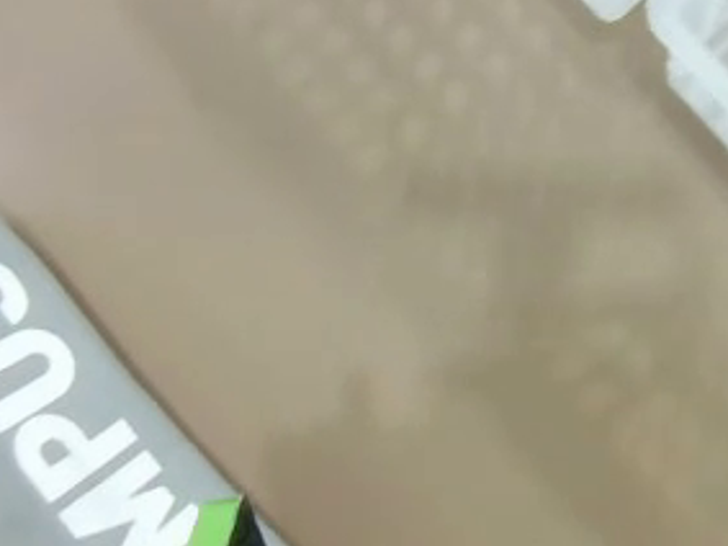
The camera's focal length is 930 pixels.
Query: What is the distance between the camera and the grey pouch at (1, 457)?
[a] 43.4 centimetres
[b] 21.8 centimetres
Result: [b]
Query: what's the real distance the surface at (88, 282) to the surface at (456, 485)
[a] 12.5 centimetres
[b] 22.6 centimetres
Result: [a]
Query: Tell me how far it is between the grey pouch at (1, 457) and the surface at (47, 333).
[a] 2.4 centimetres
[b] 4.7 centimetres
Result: [b]
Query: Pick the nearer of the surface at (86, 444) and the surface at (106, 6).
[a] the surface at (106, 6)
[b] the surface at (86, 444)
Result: [b]
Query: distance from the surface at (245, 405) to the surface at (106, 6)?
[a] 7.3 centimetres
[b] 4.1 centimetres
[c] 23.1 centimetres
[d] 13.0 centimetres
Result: [d]
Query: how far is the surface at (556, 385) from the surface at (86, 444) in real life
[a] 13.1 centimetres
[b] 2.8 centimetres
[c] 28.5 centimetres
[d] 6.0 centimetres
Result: [a]
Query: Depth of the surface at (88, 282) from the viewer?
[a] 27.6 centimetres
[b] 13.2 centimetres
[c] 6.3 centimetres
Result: [a]
